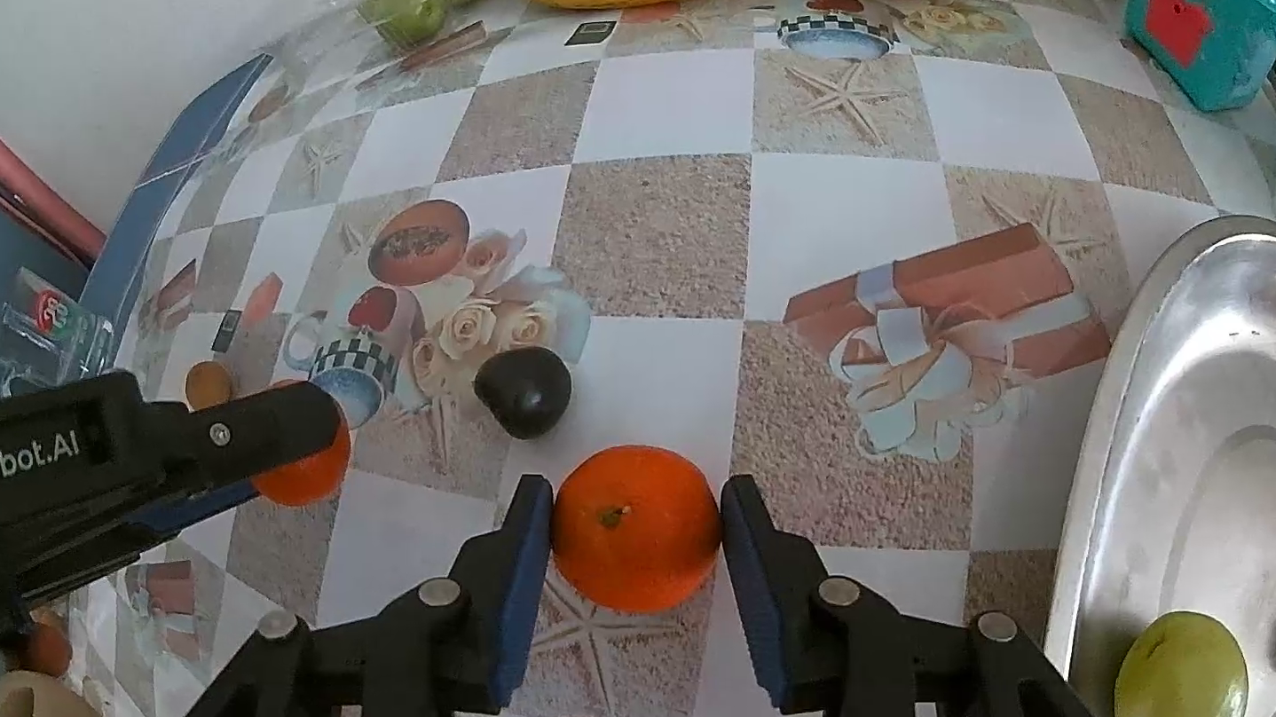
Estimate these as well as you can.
**Verify: width of the dark fruit seen at (523,387) > 40 millimetres? True or false?**
false

**In this picture, how far from the camera is the dark fruit seen at (523,387) in mm? Leave out the unit.**
147

